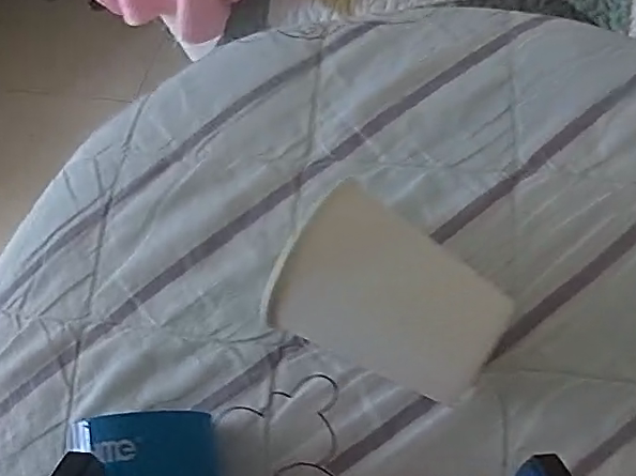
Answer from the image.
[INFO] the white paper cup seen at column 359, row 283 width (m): 0.058
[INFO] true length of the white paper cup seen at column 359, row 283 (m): 0.087
